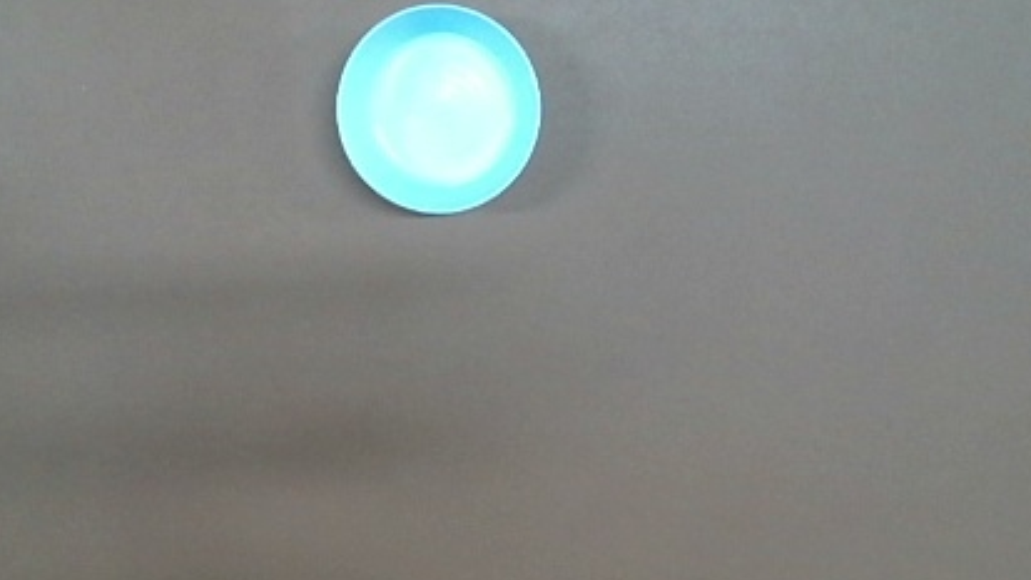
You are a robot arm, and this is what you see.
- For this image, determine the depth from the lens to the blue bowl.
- ~59.6 centimeters
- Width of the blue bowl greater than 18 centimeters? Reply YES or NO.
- NO
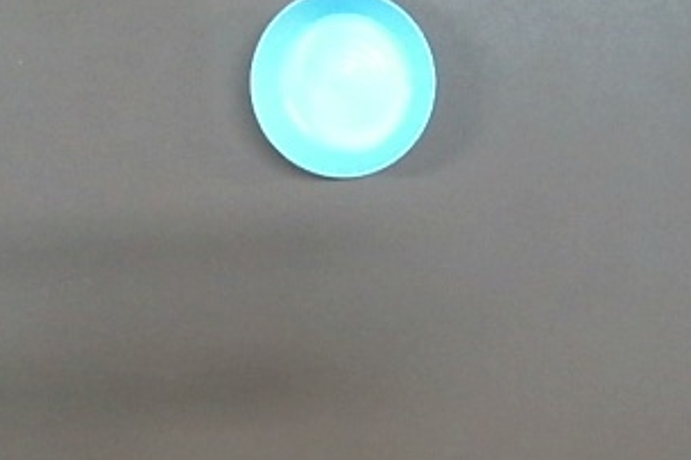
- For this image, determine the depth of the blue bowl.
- ~59.7 centimeters
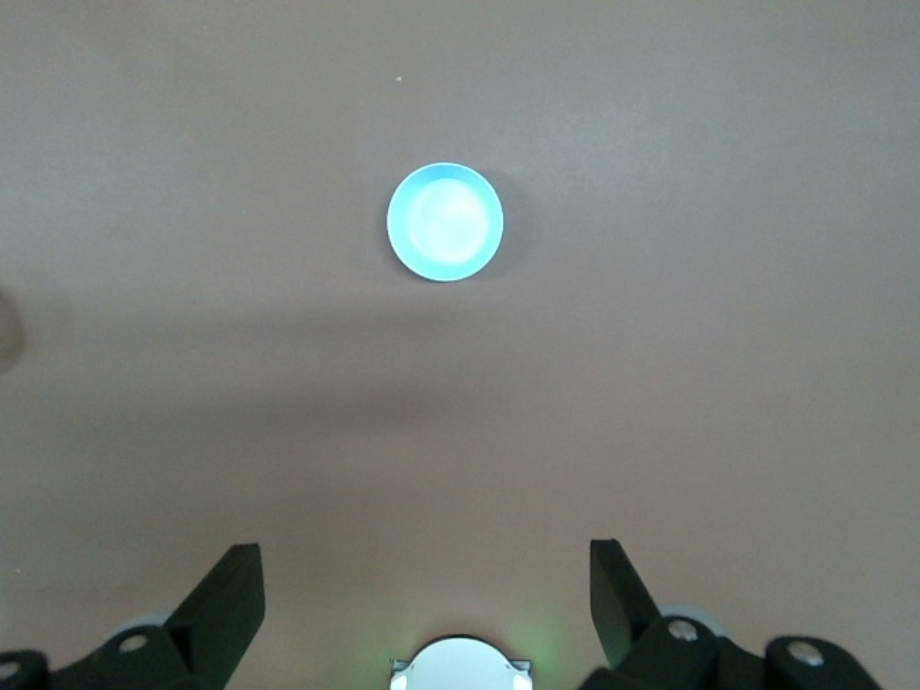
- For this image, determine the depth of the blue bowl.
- ~60.6 centimeters
